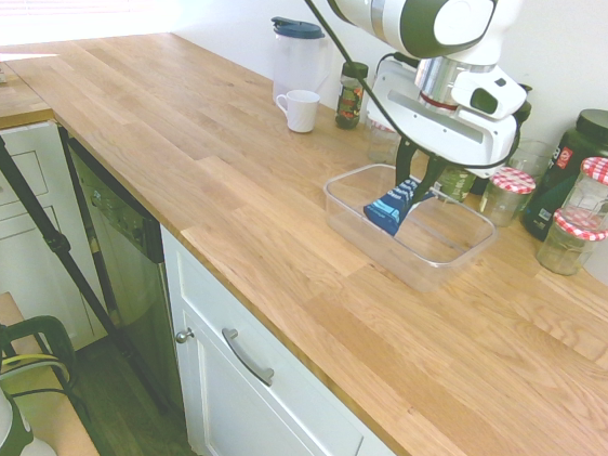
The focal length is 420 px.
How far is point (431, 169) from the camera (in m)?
0.580
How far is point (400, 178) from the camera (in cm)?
62.1
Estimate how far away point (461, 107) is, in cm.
49.9
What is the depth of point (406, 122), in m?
0.569
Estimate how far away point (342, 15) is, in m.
0.491
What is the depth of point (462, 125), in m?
0.519
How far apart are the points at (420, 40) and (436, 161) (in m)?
0.201
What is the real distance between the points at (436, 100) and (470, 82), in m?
0.048
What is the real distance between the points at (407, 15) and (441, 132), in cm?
18.6
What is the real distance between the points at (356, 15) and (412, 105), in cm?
14.7
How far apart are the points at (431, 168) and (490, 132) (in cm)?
10.0
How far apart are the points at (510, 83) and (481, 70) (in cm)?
4.7
